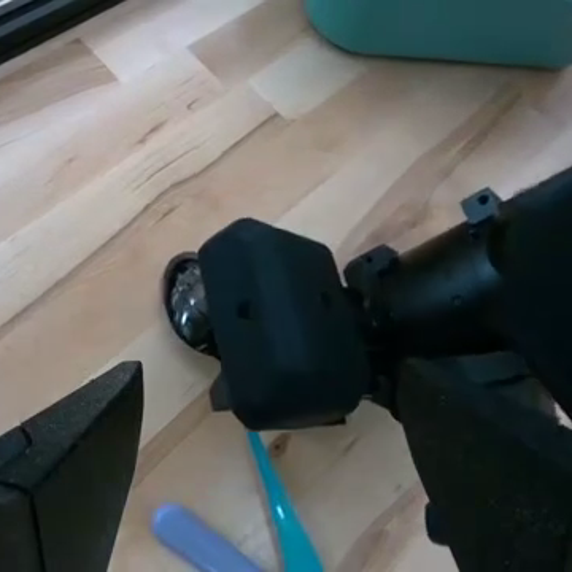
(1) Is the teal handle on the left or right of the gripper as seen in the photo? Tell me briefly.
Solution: My answer: right.
